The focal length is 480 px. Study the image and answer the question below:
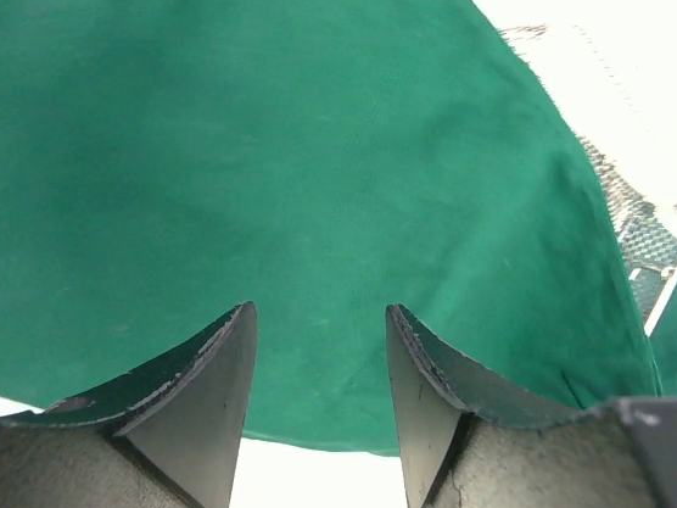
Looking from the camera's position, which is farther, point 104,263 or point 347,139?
point 347,139

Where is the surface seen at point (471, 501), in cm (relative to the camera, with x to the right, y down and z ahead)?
(1.7, 3.1, 5.9)

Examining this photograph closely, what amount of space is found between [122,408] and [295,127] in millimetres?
182

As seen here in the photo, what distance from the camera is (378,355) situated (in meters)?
0.27

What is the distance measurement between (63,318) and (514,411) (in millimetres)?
203

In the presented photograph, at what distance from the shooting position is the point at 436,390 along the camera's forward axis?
80 millimetres

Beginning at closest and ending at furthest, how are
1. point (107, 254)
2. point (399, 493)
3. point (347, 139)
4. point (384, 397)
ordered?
point (107, 254)
point (347, 139)
point (384, 397)
point (399, 493)

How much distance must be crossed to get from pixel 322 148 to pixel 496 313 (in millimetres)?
141

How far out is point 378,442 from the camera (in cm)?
28.7

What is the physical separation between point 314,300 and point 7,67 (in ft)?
0.53

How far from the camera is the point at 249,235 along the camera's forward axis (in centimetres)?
23.4

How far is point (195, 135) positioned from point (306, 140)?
5.2 cm

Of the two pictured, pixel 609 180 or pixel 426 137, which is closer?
pixel 426 137

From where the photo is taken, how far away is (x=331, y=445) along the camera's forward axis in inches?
11.05

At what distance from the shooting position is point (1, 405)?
21.5cm

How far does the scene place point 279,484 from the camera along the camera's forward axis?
1.118 feet

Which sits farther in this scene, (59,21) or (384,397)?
(384,397)

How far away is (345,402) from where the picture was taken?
27.2 centimetres

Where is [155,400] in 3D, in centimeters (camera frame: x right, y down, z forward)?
(-2.9, 2.3, 7.5)

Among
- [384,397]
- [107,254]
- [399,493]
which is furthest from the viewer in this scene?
[399,493]

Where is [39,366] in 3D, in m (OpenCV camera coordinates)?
(-0.132, 0.050, 0.209)

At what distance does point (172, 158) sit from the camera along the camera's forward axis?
0.21 m
